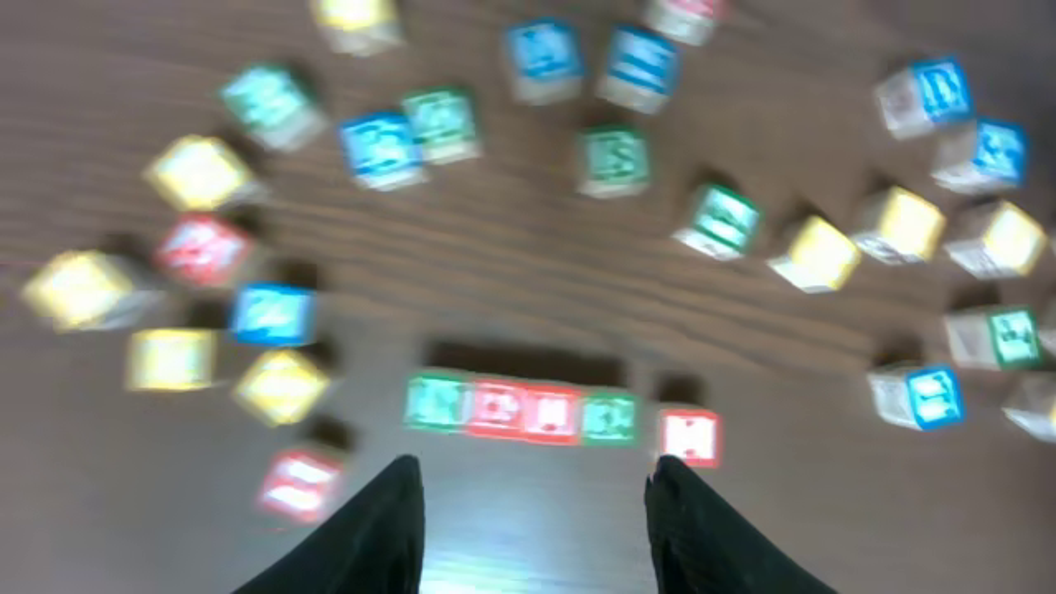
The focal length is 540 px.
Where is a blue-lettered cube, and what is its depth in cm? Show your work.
Location: (540, 40)
Endpoints: (511, 66), (579, 55)
Size in pixels = √((579 - 511)² + (66 - 55)²) = 69 px
Physical size ≈ 3.9 cm
Depth = focal length · physical size / size in pixels = 540 · 3.9 / 69 = 30.5 cm
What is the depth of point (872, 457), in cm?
33.5
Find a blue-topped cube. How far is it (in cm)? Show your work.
Location: (273, 320)
Endpoints: (234, 312), (314, 318)
Size in pixels = √((314 - 234)² + (318 - 312)²) = 80 px
Physical size ≈ 4.0 cm
Depth = focal length · physical size / size in pixels = 540 · 4.0 / 80 = 27.0 cm
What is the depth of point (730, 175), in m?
0.334
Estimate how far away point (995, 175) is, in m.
0.319
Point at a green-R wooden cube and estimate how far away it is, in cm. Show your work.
Location: (438, 108)
Endpoints: (413, 130), (474, 118)
Size in pixels = √((474 - 413)² + (130 - 118)²) = 62 px
Physical size ≈ 3.4 cm
Depth = focal length · physical size / size in pixels = 540 · 3.4 / 62 = 29.6 cm
